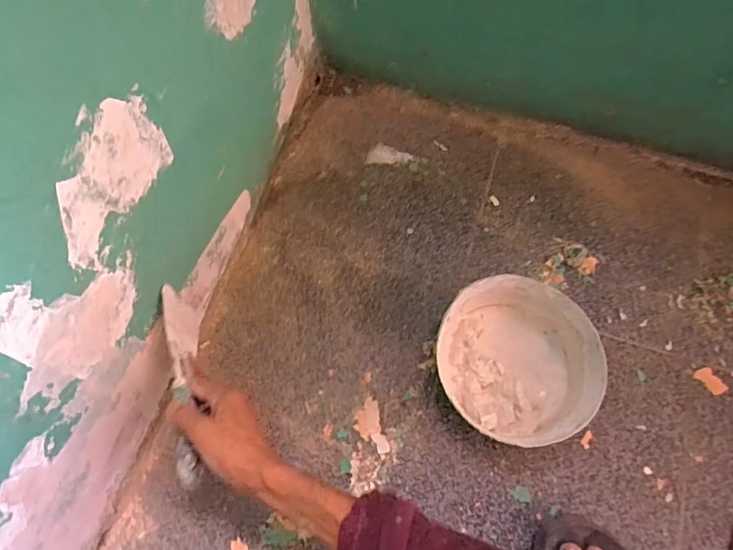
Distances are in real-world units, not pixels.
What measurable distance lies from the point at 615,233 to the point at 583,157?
0.413 feet

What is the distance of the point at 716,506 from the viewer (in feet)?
1.792

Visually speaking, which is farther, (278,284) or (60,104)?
(278,284)

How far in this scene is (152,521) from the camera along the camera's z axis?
1.773ft

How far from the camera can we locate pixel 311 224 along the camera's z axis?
68.0cm

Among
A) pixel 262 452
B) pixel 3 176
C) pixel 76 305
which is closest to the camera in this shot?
pixel 3 176

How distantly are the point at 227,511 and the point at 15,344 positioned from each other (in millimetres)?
311

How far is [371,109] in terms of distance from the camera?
0.762m

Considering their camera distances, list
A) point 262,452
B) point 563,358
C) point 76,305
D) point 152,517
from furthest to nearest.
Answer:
point 563,358 > point 152,517 > point 262,452 > point 76,305

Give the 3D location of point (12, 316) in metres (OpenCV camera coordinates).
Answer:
(-0.246, 0.029, 0.334)

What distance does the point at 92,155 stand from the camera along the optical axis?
14.40 inches

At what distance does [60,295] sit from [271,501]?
9.62 inches

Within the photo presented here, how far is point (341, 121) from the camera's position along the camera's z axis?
2.471ft

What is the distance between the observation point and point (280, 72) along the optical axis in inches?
25.46

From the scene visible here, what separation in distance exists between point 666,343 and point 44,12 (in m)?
0.716

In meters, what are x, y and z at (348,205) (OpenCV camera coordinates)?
(-0.026, -0.100, 0.695)

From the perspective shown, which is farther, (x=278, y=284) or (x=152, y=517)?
(x=278, y=284)

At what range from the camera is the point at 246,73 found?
0.562 m

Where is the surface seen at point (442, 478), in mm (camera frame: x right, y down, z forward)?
(88, 235, 556)

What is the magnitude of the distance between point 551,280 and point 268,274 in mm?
383

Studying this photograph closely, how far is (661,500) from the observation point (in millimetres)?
550

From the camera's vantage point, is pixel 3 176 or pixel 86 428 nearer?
pixel 3 176

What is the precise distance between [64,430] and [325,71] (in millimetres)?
614
